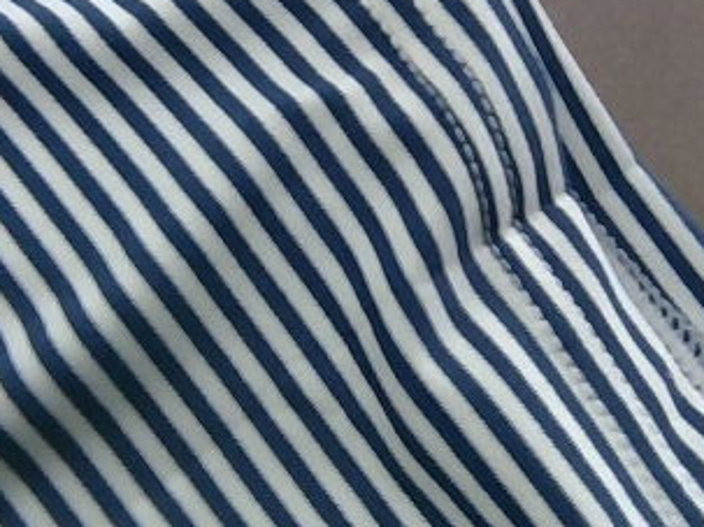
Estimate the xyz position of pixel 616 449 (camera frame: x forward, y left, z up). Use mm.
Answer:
(159, -40, -28)

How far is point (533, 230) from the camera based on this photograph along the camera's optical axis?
173 millimetres

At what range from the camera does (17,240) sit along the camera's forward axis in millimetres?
171

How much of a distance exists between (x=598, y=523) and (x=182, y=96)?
3.71 inches

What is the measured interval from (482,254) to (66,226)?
66mm

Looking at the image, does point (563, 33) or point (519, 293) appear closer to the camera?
point (519, 293)

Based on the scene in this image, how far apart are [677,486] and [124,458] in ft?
0.273

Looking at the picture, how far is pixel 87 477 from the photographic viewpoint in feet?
0.530

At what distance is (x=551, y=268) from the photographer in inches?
6.70

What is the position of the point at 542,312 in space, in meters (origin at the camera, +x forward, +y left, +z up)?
(0.167, -0.030, -0.008)

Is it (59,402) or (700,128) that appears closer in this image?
(59,402)

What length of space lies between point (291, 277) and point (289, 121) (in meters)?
0.025

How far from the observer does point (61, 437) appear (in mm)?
162

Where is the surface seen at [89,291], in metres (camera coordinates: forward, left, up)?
(0.165, 0.040, -0.004)

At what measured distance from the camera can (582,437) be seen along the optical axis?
0.517 ft

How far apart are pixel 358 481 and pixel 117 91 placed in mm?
75

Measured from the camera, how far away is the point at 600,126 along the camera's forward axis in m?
0.181

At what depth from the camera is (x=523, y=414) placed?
15.7cm

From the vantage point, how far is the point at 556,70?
0.605 feet
